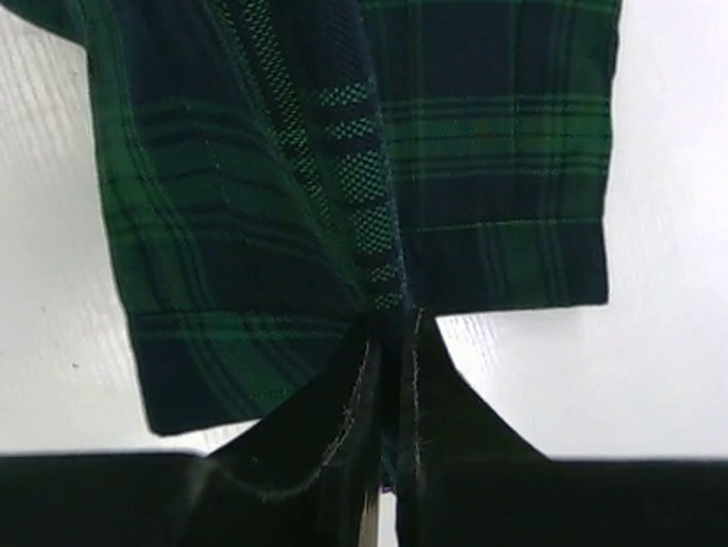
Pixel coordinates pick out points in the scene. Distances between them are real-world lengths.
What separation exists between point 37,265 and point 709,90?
1.109ft

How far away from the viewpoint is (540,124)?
0.316 metres

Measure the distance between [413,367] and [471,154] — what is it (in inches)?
8.72

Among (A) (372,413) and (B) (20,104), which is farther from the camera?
(B) (20,104)

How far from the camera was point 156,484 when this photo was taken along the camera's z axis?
0.035m

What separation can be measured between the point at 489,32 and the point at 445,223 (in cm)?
8.8

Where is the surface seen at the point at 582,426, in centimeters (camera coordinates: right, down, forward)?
(11.9, 8.3, 37.4)

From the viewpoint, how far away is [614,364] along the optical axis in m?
0.369

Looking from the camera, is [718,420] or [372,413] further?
[718,420]

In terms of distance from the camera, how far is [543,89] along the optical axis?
313mm

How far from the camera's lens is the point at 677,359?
373 millimetres

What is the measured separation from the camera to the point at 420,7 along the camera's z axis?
29.4 cm

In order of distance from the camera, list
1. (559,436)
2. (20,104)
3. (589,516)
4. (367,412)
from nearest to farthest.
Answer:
(589,516)
(367,412)
(20,104)
(559,436)

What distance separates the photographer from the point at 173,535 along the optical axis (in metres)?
0.033

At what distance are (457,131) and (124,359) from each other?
0.617 ft

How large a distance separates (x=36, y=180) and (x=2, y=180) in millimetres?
14

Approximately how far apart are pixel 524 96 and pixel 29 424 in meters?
0.277

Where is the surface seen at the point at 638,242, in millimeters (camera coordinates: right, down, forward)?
(145, -16, 355)

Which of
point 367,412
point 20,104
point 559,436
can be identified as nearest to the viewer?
point 367,412

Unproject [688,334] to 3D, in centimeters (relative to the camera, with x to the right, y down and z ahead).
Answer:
(17.8, 3.4, 37.1)

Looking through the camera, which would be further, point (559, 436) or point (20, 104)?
point (559, 436)

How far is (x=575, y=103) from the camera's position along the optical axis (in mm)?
313

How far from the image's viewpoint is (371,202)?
5.29 inches
